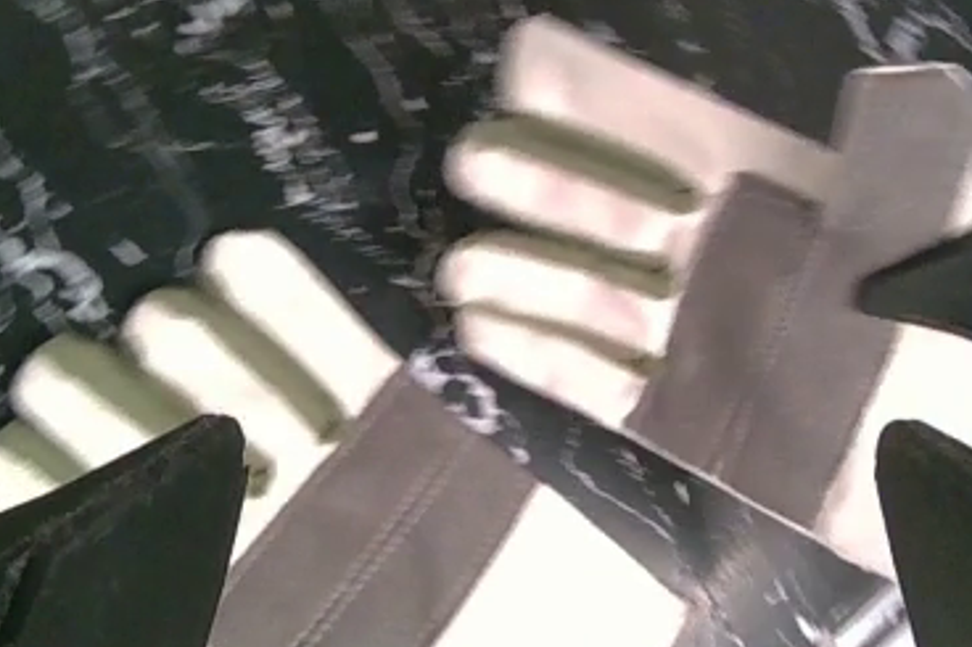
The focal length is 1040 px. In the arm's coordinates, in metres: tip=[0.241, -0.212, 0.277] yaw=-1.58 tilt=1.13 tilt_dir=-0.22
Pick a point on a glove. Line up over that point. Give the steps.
Glove: at (674, 273)
Where the gripper would land: (281, 495)
Gap right in the image ≈ 0.111 m
Gap up in the image ≈ 0.074 m
Image right, in the arm's axes = (cos(yaw), sin(yaw)) = (cos(-1.58), sin(-1.58)) = (-0.009, -1.000)
Image up, in the arm's axes = (-sin(yaw), cos(yaw)) = (1.000, -0.009)
Move = gap right × image right + gap up × image up = 0.111 × (-0.009, -1.000) + 0.074 × (1.000, -0.009) = (0.073, -0.112) m
New position = tip + move = (0.241, -0.212) + (0.073, -0.112) = (0.314, -0.324) m
Length of the move = √(0.073² + (-0.112)²) = 0.134 m
Already lined up (within 0.02 m)? 0.134 ≥ 0.02, so no
